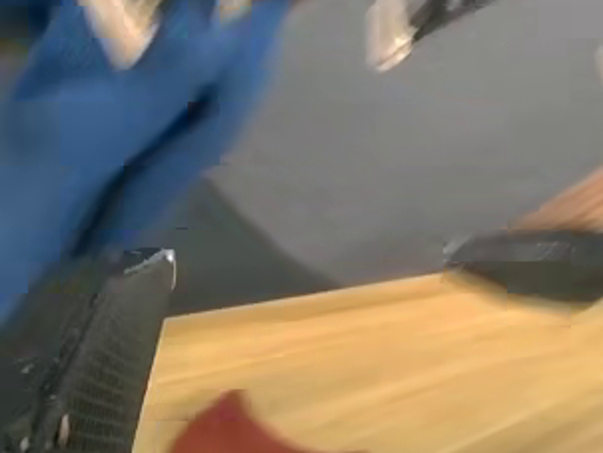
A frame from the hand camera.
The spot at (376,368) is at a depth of 0.403 m.
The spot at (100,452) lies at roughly 0.079 m from the camera.
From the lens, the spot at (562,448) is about 0.437 m away.
